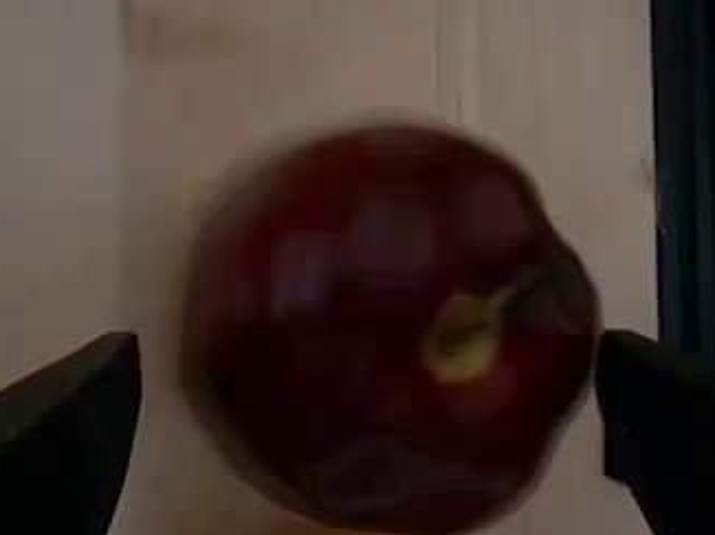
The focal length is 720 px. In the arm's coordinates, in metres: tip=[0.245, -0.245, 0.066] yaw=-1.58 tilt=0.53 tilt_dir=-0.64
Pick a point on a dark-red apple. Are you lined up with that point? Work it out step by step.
Dark-red apple: at (386, 320)
Going straight down, the gripper lands at: (376, 368)
Offset right in the picture: about 0.000 m
Offset up in the picture: about 0.008 m
Picture right, in the arm's axes = (cos(yaw), sin(yaw)) = (cos(-1.58), sin(-1.58)) = (-0.009, -1.000)
Picture up, in the arm's axes = (-sin(yaw), cos(yaw)) = (1.000, -0.009)
Move = offset right * picture right + offset up * picture up = 0.000 * (-0.009, -1.000) + 0.008 * (1.000, -0.009) = (0.008, 0.000) m
Goal = tip + move = (0.245, -0.245) + (0.008, 0.000) = (0.253, -0.245) m
Length of the move = sqrt(0.008^2 + 0.000^2) = 0.008 m
Lined up (within 0.02 m)? 0.008 < 0.02, so yes
